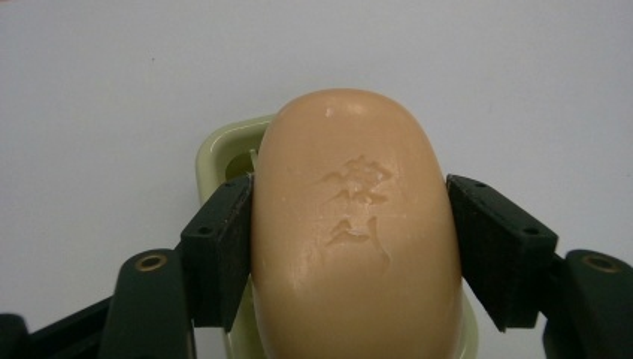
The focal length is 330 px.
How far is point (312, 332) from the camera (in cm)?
6.9
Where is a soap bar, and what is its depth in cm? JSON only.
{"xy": [354, 255], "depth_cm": 7.2}
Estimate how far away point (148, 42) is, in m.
0.212
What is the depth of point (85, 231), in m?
0.154
